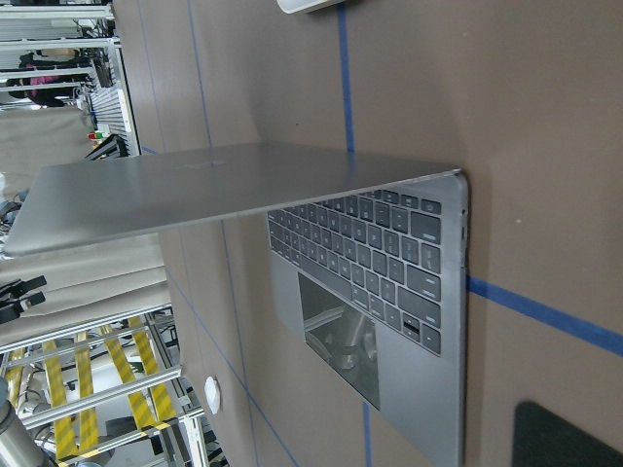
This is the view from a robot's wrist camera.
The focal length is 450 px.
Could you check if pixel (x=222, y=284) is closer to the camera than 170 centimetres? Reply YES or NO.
YES
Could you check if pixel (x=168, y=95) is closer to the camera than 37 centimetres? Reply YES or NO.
NO
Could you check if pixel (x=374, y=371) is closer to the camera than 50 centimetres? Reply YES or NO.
YES
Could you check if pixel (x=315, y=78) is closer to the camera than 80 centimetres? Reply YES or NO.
YES
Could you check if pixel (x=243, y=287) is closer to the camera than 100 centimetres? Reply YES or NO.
YES
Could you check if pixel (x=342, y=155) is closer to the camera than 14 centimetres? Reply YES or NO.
NO
